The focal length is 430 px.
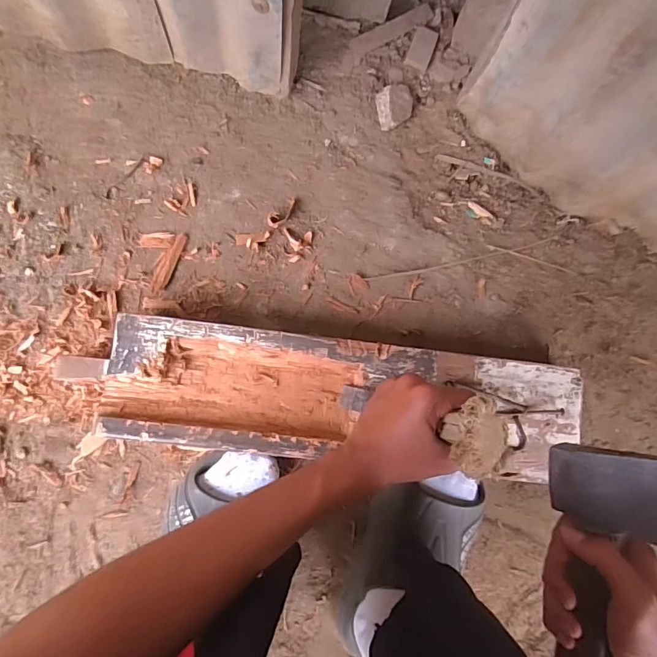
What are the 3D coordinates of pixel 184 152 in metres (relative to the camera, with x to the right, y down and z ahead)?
(-0.179, -0.218, 0.539)

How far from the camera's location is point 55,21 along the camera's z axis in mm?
470

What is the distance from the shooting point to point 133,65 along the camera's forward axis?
0.531 m

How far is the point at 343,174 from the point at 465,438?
0.373 meters

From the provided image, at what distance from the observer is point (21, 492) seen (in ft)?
1.619

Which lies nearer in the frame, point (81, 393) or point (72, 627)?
point (72, 627)

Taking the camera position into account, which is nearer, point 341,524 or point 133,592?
point 133,592

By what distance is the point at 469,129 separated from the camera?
599 mm

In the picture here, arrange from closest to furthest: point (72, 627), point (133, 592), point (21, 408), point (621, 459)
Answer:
point (72, 627) < point (133, 592) < point (621, 459) < point (21, 408)

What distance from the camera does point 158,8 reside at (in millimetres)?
453

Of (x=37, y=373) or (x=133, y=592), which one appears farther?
(x=37, y=373)

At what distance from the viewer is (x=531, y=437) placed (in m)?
0.507

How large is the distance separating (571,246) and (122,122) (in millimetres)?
610

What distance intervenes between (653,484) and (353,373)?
28.9 cm

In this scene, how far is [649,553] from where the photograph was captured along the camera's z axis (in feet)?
1.042

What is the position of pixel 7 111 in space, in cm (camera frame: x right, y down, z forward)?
(-37.8, -25.5, 51.2)

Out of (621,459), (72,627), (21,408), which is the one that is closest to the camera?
(72,627)

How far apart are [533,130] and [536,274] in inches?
7.23

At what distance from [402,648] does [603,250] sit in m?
0.552

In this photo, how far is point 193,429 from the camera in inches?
18.32

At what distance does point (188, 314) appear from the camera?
1.741 feet

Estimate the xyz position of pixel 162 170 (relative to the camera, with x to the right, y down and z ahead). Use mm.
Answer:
(-204, -195, 534)

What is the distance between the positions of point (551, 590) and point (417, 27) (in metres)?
0.652
